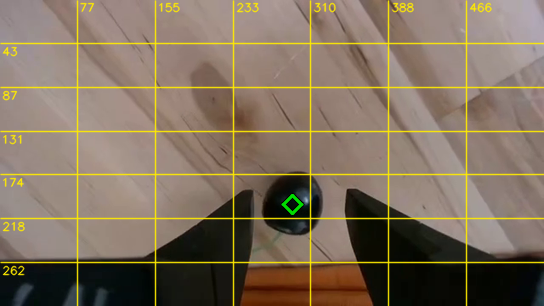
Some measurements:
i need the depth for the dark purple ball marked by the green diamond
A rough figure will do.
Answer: 0.11 meters.
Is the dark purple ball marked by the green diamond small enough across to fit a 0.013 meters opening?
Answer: No.
